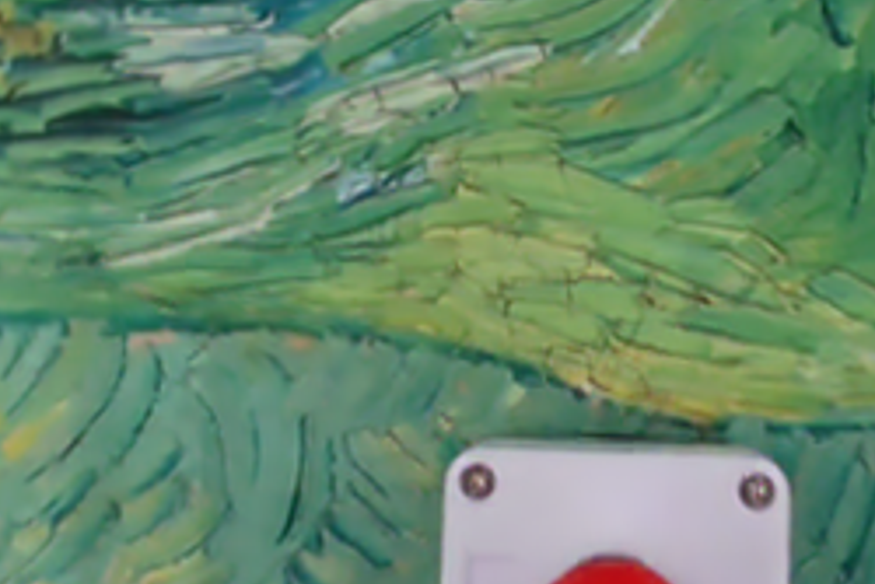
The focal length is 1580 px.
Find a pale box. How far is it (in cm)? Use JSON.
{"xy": [614, 519], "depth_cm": 32.5}
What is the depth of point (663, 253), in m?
0.40
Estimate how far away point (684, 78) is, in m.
0.40
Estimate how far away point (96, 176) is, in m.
0.40
